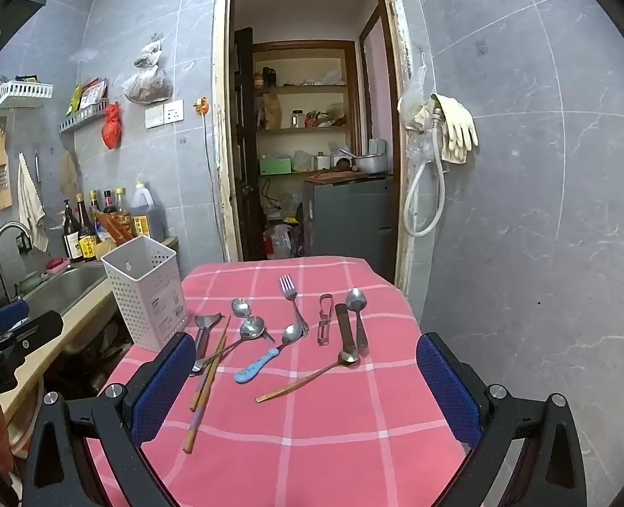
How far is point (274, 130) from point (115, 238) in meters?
1.66

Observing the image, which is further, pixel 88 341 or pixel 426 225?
pixel 426 225

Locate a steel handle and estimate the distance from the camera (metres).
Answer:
(202, 335), 0.389 metres

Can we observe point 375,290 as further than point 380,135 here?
No

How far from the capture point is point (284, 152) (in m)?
2.16

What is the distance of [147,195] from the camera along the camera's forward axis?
0.83m

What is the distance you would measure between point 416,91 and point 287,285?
0.84 meters

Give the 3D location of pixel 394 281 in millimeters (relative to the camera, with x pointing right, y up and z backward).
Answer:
(382, -128, -1172)

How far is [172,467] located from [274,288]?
1.343ft

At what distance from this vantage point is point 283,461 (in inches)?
7.76

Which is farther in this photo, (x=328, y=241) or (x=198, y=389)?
(x=328, y=241)

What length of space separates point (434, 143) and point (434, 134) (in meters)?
0.03

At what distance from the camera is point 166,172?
0.87 m

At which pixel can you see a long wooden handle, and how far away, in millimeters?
[302, 382], 305 millimeters

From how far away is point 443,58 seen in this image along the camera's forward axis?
2.219ft

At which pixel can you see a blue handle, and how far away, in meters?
(266, 360), 0.340 meters

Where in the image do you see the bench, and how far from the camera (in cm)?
[302, 462], 19.6 cm

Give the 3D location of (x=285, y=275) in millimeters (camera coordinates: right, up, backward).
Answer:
(-57, -48, -566)

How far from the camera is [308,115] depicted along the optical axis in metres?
2.03

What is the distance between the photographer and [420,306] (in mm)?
1138

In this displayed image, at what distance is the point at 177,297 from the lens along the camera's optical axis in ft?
1.35
